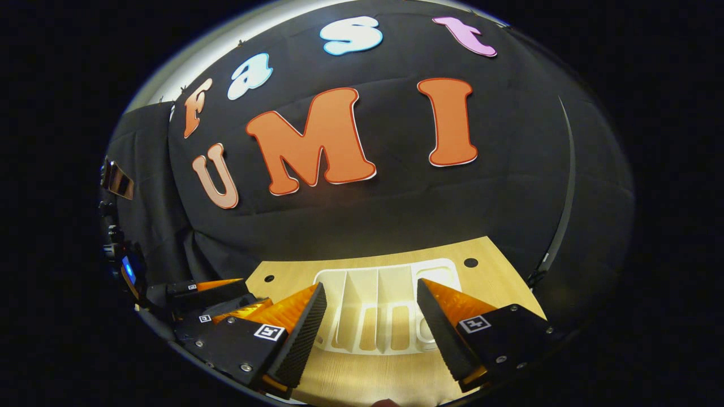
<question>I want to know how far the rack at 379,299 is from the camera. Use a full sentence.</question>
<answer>Along the camera's viewing axis, the rack at 379,299 is 446 mm out.</answer>
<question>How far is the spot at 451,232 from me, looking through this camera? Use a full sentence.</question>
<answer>From the lens, the spot at 451,232 is about 617 mm away.</answer>
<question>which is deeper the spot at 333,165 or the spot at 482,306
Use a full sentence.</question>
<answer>Seen from the camera, of the spot at 333,165 and the spot at 482,306 the further one is the spot at 333,165.</answer>
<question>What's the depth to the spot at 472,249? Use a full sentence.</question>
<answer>The spot at 472,249 sits 605 mm from the camera.</answer>
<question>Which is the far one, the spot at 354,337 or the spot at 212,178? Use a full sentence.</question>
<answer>Out of the spot at 354,337 and the spot at 212,178, the one further from the camera is the spot at 212,178.</answer>
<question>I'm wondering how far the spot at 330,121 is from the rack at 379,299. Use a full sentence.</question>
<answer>Between the rack at 379,299 and the spot at 330,121, the distance is 562 mm.</answer>
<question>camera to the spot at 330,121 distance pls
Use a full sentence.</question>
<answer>The camera's distance to the spot at 330,121 comes out to 420 mm.</answer>
